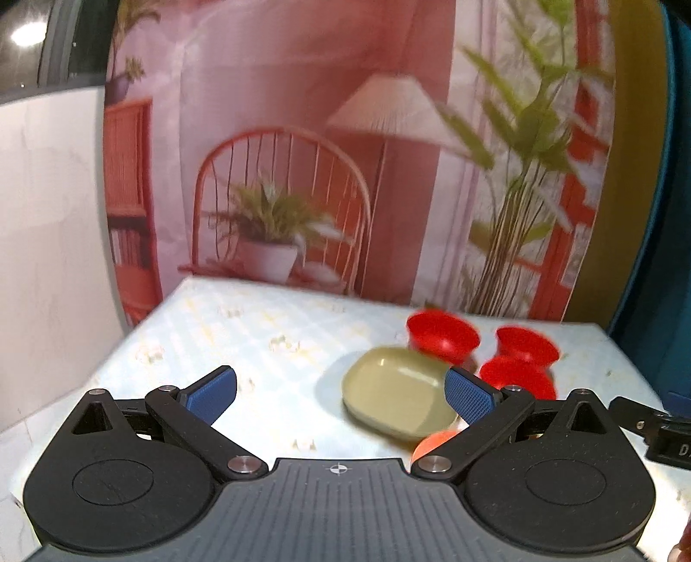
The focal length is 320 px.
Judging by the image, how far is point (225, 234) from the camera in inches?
26.53

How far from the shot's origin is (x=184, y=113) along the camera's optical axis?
1.819ft

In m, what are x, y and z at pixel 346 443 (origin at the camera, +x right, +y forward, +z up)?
(0.007, 0.323, -0.162)

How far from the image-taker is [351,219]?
61.9cm

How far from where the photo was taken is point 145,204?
0.66 m

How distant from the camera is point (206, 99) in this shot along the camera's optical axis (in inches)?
21.14

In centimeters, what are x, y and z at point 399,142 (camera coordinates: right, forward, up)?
(10.8, 53.7, 27.0)

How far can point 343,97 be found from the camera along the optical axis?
0.51 meters

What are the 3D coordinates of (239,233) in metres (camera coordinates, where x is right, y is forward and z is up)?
(-0.213, 0.666, 0.126)

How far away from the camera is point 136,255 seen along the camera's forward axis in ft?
2.41

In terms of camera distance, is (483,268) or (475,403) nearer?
(475,403)

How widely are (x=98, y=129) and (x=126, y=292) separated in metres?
0.50

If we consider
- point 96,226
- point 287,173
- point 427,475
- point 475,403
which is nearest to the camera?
point 427,475

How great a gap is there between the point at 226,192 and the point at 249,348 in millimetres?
354

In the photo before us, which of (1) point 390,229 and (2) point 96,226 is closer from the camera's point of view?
(1) point 390,229

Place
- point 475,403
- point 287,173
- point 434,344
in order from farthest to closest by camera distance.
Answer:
point 287,173
point 434,344
point 475,403

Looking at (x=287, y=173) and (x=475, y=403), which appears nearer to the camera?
(x=475, y=403)

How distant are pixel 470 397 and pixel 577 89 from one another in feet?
2.20

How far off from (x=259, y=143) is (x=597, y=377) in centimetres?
76.9

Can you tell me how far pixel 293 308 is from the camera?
21.98 inches

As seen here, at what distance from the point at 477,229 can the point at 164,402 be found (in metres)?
0.62

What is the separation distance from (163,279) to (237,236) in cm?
26.4

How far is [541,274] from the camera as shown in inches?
23.46
